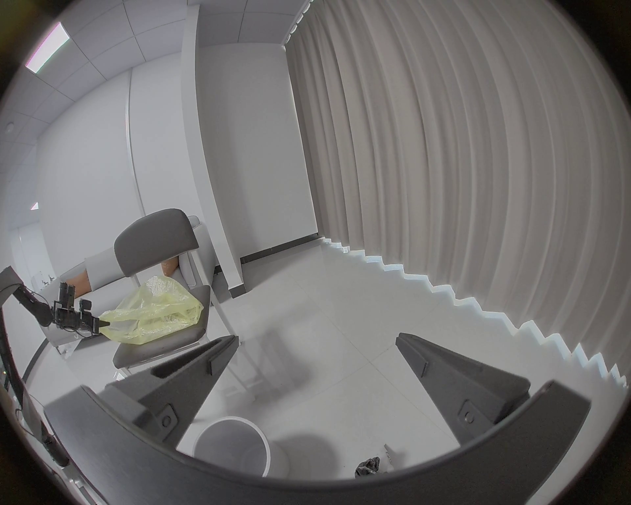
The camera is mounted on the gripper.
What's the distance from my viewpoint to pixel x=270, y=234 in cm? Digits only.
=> 211
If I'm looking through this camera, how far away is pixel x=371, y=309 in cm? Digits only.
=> 97
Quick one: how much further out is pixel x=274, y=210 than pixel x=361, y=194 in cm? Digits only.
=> 68
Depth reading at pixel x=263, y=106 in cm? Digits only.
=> 163
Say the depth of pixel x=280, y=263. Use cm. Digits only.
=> 188
